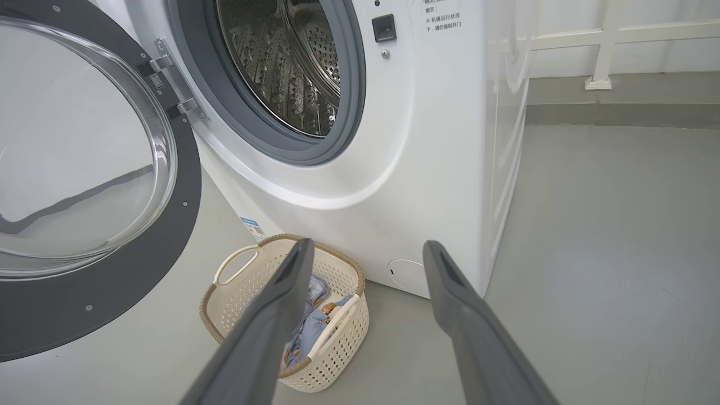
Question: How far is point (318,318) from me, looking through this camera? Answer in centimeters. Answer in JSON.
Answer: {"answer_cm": 45.0}

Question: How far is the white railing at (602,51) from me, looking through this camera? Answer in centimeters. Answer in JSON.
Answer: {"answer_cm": 80.1}

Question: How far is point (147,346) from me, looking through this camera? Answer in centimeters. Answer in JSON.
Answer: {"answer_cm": 62.0}

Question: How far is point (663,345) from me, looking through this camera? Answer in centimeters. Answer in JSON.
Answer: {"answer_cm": 37.2}

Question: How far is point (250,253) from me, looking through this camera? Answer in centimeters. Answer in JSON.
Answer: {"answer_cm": 57.7}

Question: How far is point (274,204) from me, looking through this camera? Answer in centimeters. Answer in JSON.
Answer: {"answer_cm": 56.6}

